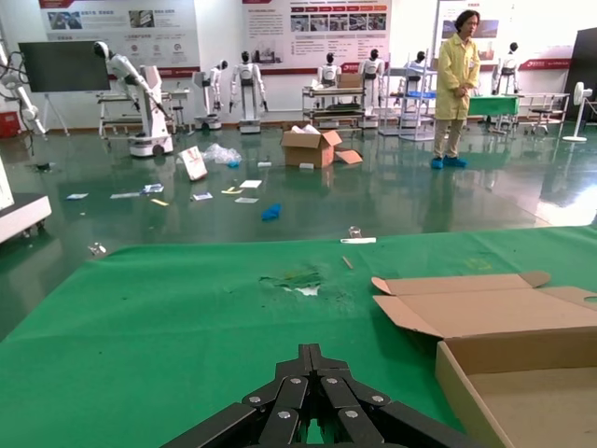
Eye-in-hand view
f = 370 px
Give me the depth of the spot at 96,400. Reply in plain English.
Seen from the camera, the spot at 96,400 lies at a depth of 40.4cm.
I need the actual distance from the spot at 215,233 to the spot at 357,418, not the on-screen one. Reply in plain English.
The real-world distance between the spot at 215,233 and the spot at 357,418 is approximately 263.5cm.
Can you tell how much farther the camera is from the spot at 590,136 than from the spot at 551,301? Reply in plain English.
How much farther the spot at 590,136 is than the spot at 551,301 from the camera: 469.4cm.
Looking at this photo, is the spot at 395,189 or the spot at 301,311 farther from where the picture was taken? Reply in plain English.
Of the spot at 395,189 and the spot at 301,311, the one farther from the camera is the spot at 395,189.
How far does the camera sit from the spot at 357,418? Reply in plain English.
The range from the camera to the spot at 357,418 is 10.6cm.
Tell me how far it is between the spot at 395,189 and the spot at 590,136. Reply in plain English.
The real-world distance between the spot at 395,189 and the spot at 590,136 is approximately 383.8cm.
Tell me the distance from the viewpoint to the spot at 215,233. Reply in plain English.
The camera's distance to the spot at 215,233 comes out to 267.1cm.
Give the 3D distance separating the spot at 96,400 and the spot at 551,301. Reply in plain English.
The estimated distance from the spot at 551,301 to the spot at 96,400 is 60.6cm.
